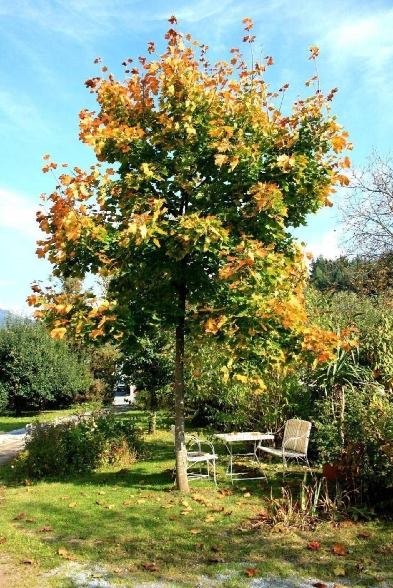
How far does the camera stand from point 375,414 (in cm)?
596

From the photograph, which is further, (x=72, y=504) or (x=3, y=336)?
(x=3, y=336)

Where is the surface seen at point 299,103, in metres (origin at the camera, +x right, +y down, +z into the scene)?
(1.31, -2.43, 6.40)

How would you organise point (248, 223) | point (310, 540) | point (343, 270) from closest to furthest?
point (310, 540) < point (248, 223) < point (343, 270)

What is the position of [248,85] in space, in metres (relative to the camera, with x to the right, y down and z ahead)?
(0.70, -2.79, 6.73)

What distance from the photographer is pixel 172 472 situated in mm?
8250

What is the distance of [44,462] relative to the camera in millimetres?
8375

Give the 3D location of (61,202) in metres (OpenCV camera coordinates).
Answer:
(-1.68, -1.13, 6.23)

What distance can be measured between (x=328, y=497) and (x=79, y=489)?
144 inches

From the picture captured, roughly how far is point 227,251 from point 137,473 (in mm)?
4486

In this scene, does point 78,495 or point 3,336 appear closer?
point 78,495

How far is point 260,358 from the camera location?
6.24 meters

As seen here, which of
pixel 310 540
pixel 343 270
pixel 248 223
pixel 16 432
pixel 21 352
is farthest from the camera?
pixel 343 270

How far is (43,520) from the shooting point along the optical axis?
5.78 m

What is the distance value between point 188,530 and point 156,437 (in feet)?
23.9

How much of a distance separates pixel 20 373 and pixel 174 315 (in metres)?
16.1

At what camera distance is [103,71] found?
6.96m

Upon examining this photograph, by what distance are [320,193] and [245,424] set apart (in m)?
5.33

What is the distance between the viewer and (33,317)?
19.6ft

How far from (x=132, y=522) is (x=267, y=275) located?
3.16m

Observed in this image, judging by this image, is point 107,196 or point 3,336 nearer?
point 107,196

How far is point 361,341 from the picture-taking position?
8766 millimetres

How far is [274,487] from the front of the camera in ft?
23.5
